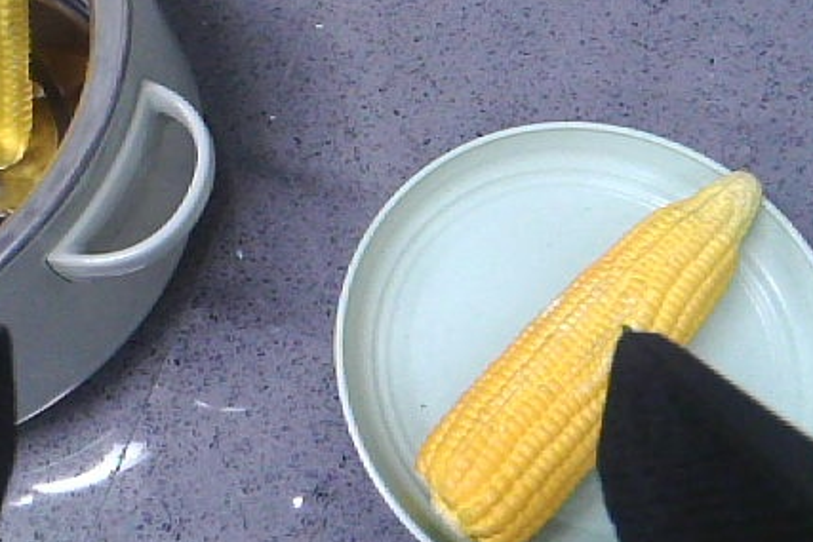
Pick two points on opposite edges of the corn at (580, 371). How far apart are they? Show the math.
Actual span ≈ 18.1 cm
Edges: (448, 522), (753, 177)
Span in pixels = √((753 - 448)² + (522 - 177)²) = 460 px
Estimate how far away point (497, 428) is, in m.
0.338
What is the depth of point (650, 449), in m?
0.107
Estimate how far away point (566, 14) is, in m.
0.470
